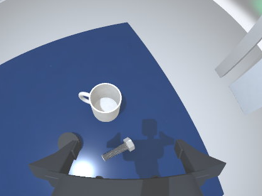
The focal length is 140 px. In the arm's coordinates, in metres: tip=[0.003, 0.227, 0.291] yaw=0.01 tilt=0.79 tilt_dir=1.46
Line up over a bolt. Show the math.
Bolt: pixel (120, 149)
Spot straight below the gripper: (116, 151)
Error right in the image ≈ 0.011 m
Error up in the image ≈ 0.005 m
Image right, in the arm's axes = (cos(yaw), sin(yaw)) = (cos(0.01), sin(0.01)) = (1.000, 0.010)
Image up, in the arm's axes = (-sin(yaw), cos(yaw)) = (-0.010, 1.000)
Move = error right × image right + error up × image up = 0.011 × (1.000, 0.010) + 0.005 × (-0.010, 1.000) = (0.011, 0.005) m
Target = tip + move = (0.003, 0.227) + (0.011, 0.005) = (0.014, 0.232) m
Distance to move = √(0.011² + 0.005²) = 0.012 m
Lined up to begin with (within 0.02 m)? 0.012 < 0.02, so yes
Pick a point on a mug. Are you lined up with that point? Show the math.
Mug: pixel (104, 101)
Spot straight below the gripper: (116, 151)
Error right in the image ≈ -0.037 m
Error up in the image ≈ 0.140 m
Image right, in the arm's axes = (cos(yaw), sin(yaw)) = (cos(0.01), sin(0.01)) = (1.000, 0.010)
Image up, in the arm's axes = (-sin(yaw), cos(yaw)) = (-0.010, 1.000)
Move = error right × image right + error up × image up = -0.037 × (1.000, 0.010) + 0.140 × (-0.010, 1.000) = (-0.038, 0.140) m
Target = tip + move = (0.003, 0.227) + (-0.038, 0.140) = (-0.035, 0.367) m
Distance to move = √((-0.038)² + 0.140²) = 0.145 m
Lined up (within 0.02 m)? 0.145 ≥ 0.02, so no
